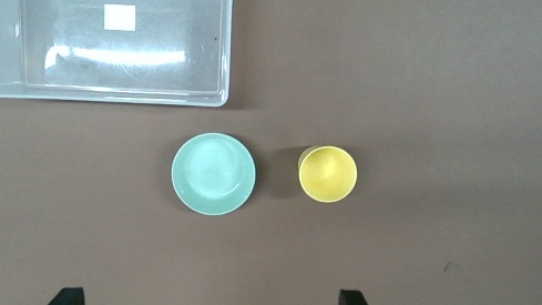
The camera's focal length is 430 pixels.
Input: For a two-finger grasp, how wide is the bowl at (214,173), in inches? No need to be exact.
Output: 5 in
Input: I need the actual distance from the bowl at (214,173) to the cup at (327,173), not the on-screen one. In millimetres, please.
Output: 170 mm
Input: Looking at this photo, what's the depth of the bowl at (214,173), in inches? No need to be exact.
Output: 26 in
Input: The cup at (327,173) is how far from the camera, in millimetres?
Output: 631 mm
